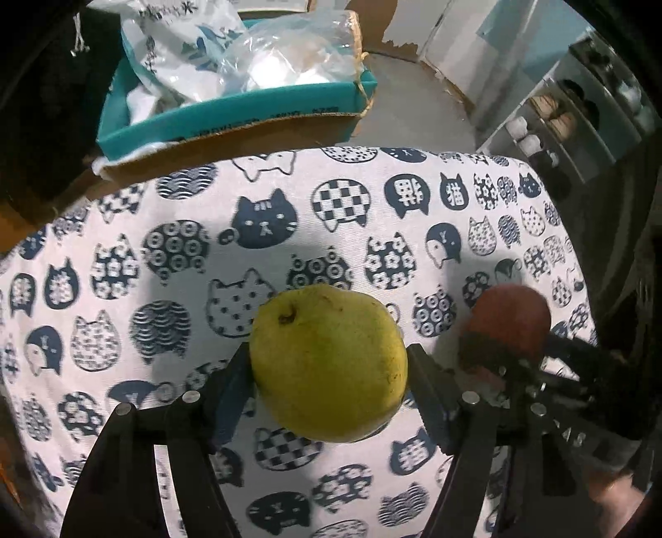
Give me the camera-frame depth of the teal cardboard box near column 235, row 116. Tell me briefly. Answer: About 22.3 centimeters from the camera.
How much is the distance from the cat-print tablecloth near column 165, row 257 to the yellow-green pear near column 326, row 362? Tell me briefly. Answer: It comes to 11.0 centimeters.
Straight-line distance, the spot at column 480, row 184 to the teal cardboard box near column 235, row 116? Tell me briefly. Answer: Around 26.4 centimeters.
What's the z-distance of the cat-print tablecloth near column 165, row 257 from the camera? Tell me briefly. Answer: 12.4 centimeters.
